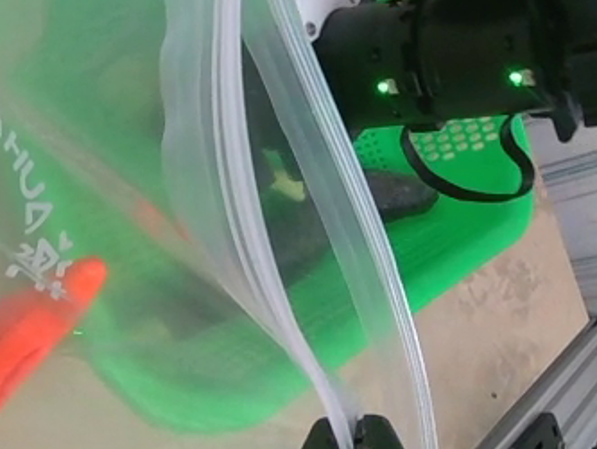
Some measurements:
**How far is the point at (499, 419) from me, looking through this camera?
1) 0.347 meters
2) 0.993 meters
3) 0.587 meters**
3) 0.587 meters

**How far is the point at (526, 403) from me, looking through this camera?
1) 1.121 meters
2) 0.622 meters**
2) 0.622 meters

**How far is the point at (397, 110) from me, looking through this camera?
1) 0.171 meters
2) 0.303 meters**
2) 0.303 meters

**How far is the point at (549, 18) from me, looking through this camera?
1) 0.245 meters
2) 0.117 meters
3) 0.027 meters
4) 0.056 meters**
1) 0.245 meters

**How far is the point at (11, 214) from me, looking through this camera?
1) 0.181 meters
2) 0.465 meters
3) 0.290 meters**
3) 0.290 meters

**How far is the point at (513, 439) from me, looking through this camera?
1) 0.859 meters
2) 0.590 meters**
2) 0.590 meters

